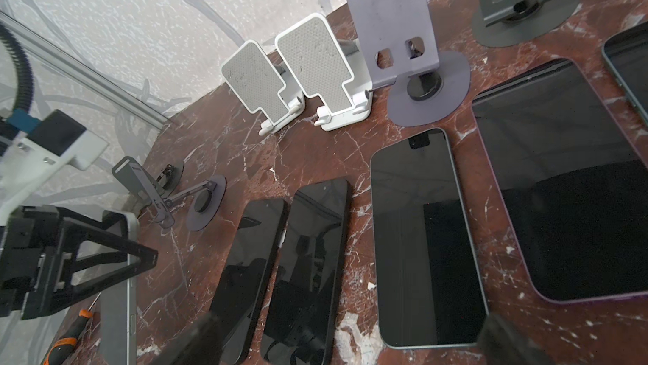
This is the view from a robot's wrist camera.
Question: Test item: indicate whether the phone @ (118, 303) is located left or right of the gripper.
Answer: Left.

Question: Give me the range from the camera to the phone @ (118, 303).
Answer: 284mm.

